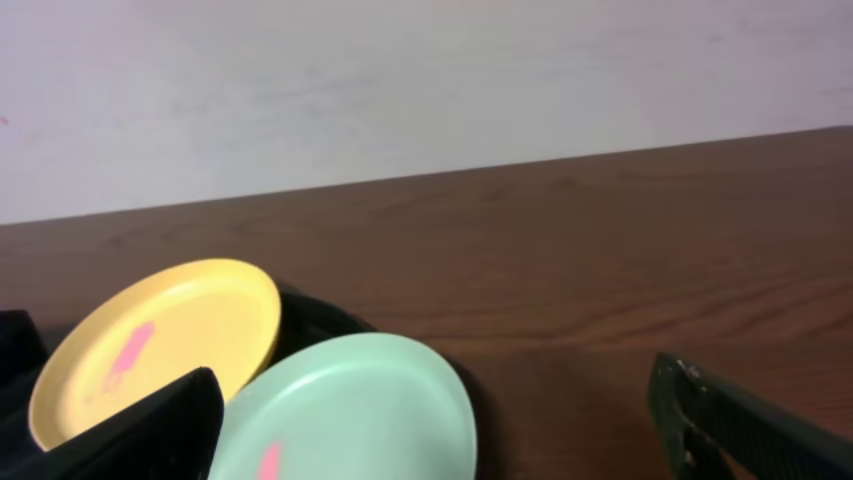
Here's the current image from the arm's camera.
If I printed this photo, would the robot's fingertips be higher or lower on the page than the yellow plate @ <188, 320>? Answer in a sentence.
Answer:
In the photo, the robot's fingertips appear lower than the yellow plate @ <188, 320>.
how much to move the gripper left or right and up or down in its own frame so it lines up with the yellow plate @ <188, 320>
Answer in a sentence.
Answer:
To center the yellow plate @ <188, 320> on the tool axis, the gripper moves 21.1 cm to the left and 15.6 cm down.
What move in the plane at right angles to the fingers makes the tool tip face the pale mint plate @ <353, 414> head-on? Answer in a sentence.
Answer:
Move the gripper 4.4 cm to the left and 14.3 cm down.
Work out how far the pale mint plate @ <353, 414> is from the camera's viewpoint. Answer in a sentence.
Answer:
I'd estimate 27.2 cm.
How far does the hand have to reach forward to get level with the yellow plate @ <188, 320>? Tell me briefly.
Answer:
24.6 cm forward.
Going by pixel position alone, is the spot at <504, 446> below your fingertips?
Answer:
Yes.
